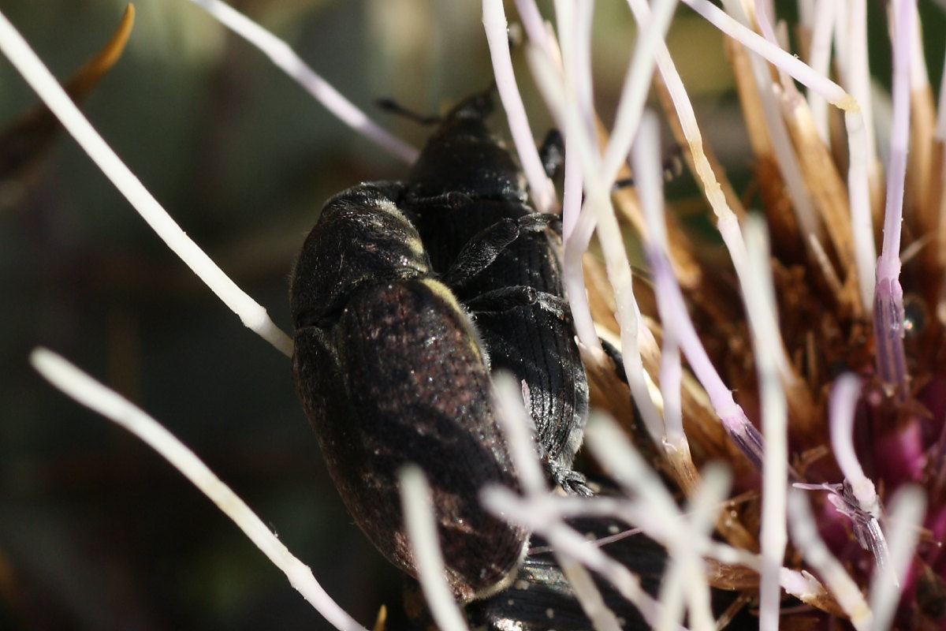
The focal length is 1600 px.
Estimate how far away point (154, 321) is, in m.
0.057
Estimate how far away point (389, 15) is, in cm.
5.9
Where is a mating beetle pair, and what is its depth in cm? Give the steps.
Pixel: (438, 343)
Opposite edges: (445, 117), (457, 597)
Span in pixels = √((457 − 445)² + (597 − 117)²) = 480 px
Real span ≈ 1.4 cm
Depth = focal length × real span / span in pixels = 1600 × 1.4 / 480 = 4.7 cm
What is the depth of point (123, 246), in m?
0.056
